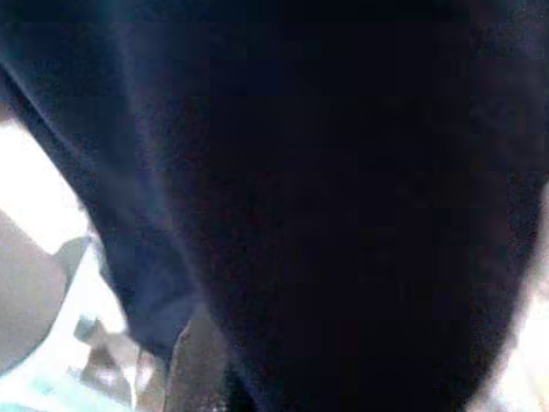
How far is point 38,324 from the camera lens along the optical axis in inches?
28.51

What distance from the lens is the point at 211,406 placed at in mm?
58

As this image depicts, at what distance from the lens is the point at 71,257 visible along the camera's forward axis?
814 mm

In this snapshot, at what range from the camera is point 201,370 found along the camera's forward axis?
6.2 cm
